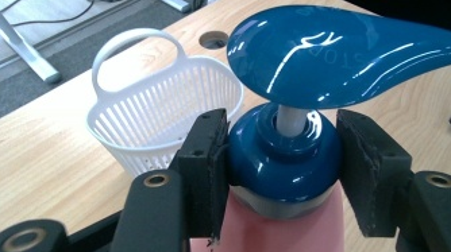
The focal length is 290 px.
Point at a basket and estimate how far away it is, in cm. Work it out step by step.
Location: (141, 117)
Opposite edges: (94, 134), (206, 56)
Size in the image = sqrt((206 - 94)**2 + (134 - 56)**2) = 136 px
Real size ~ 13.0 cm
Distance = focal length * real size / size in the image = 290 * 13.0 / 136 = 27.7 cm
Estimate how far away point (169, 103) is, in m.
0.32
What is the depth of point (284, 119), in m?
0.08
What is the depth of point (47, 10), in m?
1.59
